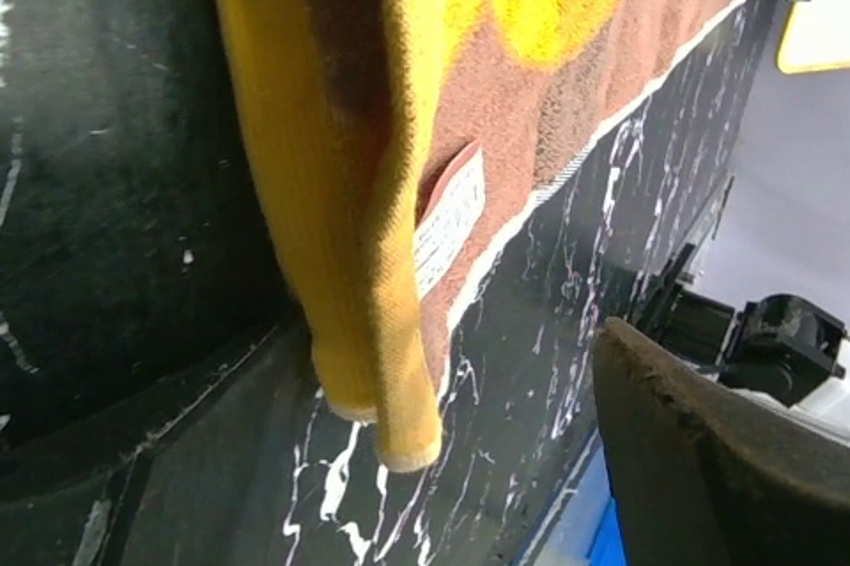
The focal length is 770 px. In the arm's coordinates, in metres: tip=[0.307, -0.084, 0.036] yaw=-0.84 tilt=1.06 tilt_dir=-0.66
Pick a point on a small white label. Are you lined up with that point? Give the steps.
Small white label: at (455, 207)
Where the gripper would land if lowered vertically: (332, 283)
Offset right in the image: about 0.031 m
Offset up in the image: about 0.003 m
Image right, in the arm's axes = (cos(yaw), sin(yaw)) = (cos(-0.84), sin(-0.84)) = (0.667, -0.745)
Image up, in the arm's axes = (-sin(yaw), cos(yaw)) = (0.745, 0.667)
Move = offset right * image right + offset up * image up = 0.031 * (0.667, -0.745) + 0.003 * (0.745, 0.667) = (0.023, -0.021) m
New position = tip + move = (0.307, -0.084) + (0.023, -0.021) = (0.330, -0.105) m
Distance to move = sqrt(0.023^2 + (-0.021)^2) = 0.031 m
Lined up (within 0.02 m)? 0.031 >= 0.02, so no
